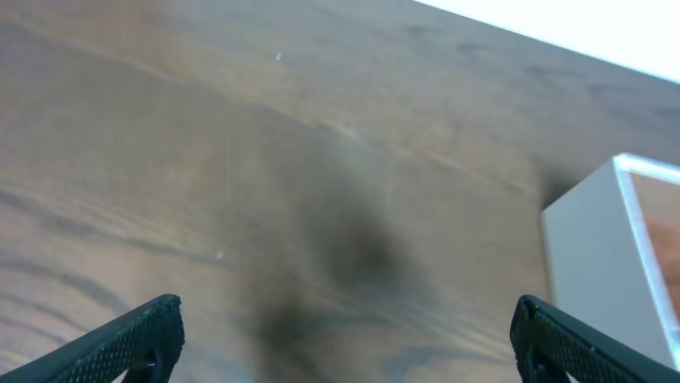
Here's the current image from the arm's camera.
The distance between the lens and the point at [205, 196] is 32.1 centimeters.
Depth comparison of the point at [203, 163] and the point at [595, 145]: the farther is the point at [595, 145].
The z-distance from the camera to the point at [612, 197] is 27.3 centimeters.
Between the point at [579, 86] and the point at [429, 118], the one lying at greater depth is the point at [579, 86].
